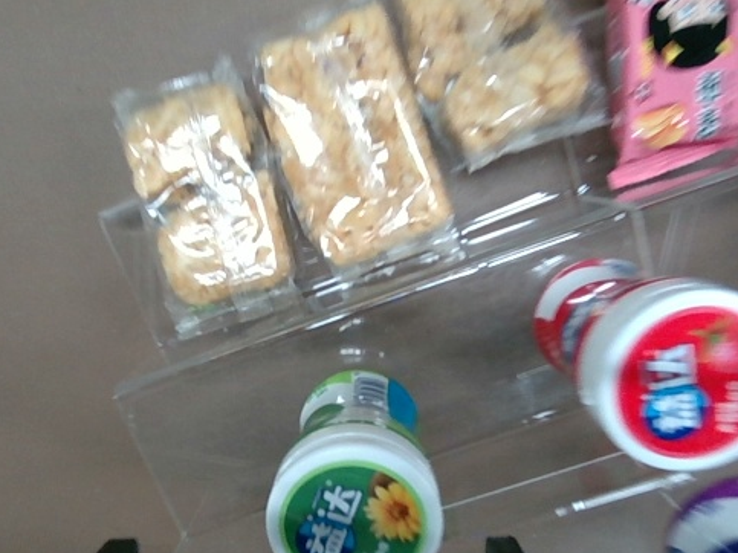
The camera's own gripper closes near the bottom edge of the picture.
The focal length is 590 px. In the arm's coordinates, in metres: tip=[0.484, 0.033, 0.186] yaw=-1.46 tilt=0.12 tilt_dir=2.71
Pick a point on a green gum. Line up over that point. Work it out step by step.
Green gum: at (352, 515)
Going straight down, the gripper lands at: (328, 497)
Offset right in the image ≈ 0.007 m
Offset up in the image ≈ -0.006 m
Image right, in the arm's axes = (cos(yaw), sin(yaw)) = (cos(-1.46), sin(-1.46)) = (0.111, -0.994)
Image up, in the arm's axes = (-sin(yaw), cos(yaw)) = (0.994, 0.111)
Move = offset right × image right + offset up × image up = 0.007 × (0.111, -0.994) + (-0.006) × (0.994, 0.111) = (-0.005, -0.008) m
Target = tip + move = (0.484, 0.033) + (-0.005, -0.008) = (0.479, 0.025) m
Length of the move = √((-0.005)² + (-0.008)²) = 0.009 m
Lined up already (within 0.02 m)? 0.009 < 0.02, so yes
